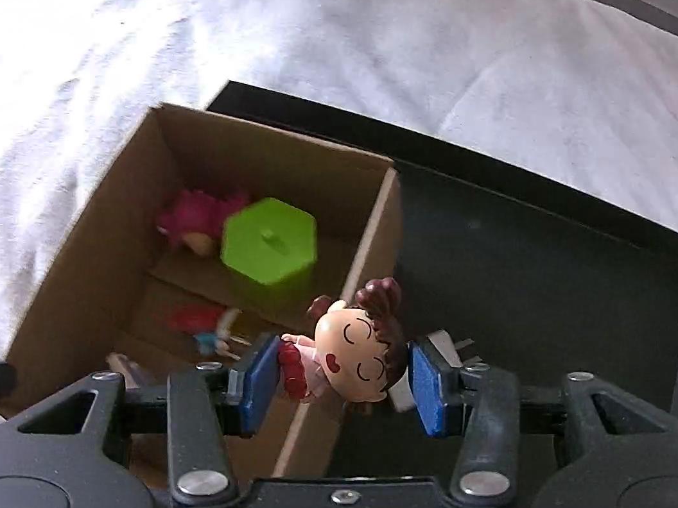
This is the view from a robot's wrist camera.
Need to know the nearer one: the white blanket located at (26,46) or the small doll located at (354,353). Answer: Going with the small doll.
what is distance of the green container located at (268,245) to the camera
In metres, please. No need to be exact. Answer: Close to 0.27 metres.
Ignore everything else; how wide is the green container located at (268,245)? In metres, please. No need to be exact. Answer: Approximately 0.05 metres.
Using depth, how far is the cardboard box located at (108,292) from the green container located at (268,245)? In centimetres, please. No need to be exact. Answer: Around 11 centimetres.
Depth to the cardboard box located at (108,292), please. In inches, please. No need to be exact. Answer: Close to 11 inches.
